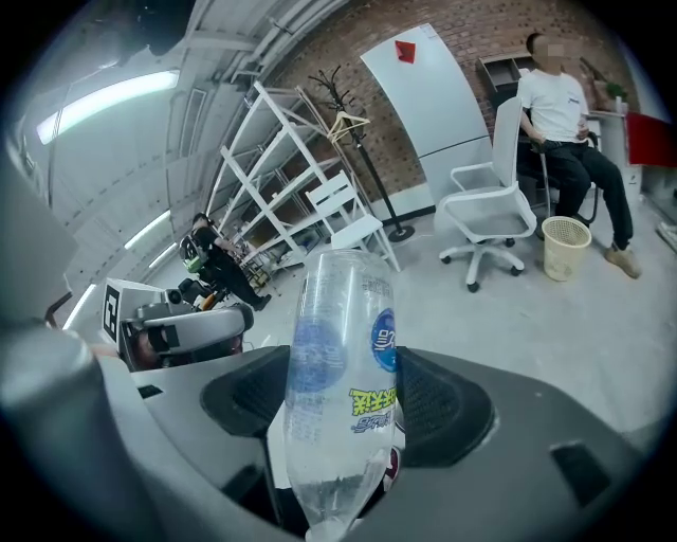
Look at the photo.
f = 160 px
Q: Checking: how far is the spot at (323, 195) from my camera right now?
A: 1.249 metres.
Q: Distance of the spot at (244, 212) from the lens?
A: 3.025 metres.
Q: Work out whether the spot at (420, 212) or the spot at (339, 317) is the more distant one.
A: The spot at (420, 212).
Q: Please report the distance between the lens and the spot at (462, 156).
A: 0.766 metres.
Q: Given 2.4 metres, is the spot at (359, 124) nearer the camera than that?
A: Yes.
Q: Give the depth of the spot at (487, 245) relative to the camera.
A: 0.730 metres.
